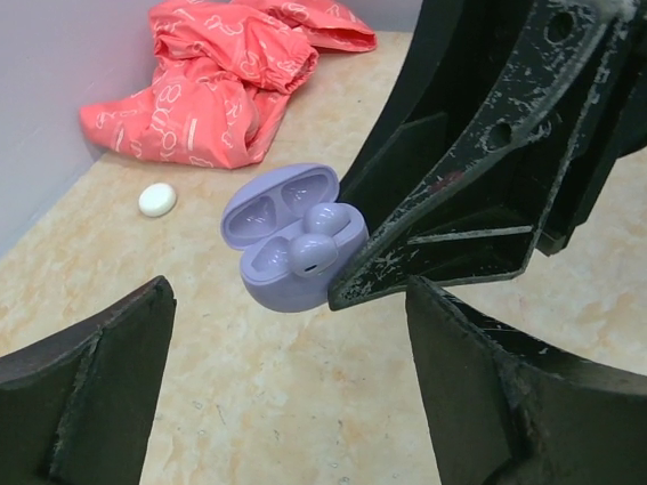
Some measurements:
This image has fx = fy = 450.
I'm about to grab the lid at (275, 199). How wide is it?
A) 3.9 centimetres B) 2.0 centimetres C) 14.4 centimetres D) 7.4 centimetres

B

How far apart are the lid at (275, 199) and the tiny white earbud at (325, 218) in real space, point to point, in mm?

19 millimetres

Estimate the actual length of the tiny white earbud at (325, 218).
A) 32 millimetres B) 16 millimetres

B

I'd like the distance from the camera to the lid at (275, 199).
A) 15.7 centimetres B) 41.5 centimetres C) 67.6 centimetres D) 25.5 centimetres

A

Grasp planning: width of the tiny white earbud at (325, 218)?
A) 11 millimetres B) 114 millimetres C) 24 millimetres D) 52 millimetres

A

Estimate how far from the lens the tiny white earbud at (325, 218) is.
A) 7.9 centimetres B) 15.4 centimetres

B

